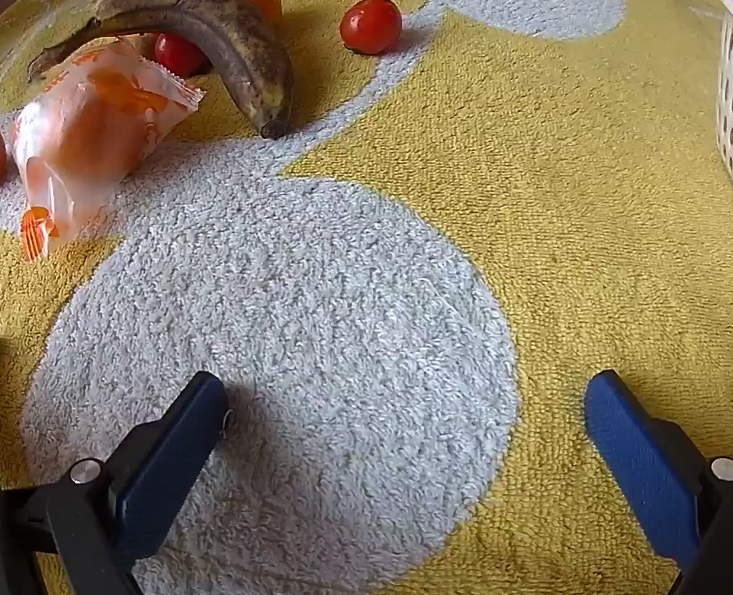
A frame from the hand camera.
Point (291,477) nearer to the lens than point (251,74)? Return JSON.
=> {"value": true}
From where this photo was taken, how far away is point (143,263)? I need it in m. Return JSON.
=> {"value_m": 0.143}
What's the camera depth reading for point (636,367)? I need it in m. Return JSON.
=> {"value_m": 0.111}
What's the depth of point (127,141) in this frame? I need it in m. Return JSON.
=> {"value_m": 0.146}
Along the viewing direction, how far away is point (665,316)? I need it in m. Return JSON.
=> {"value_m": 0.116}
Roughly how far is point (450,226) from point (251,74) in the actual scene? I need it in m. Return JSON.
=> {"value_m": 0.098}
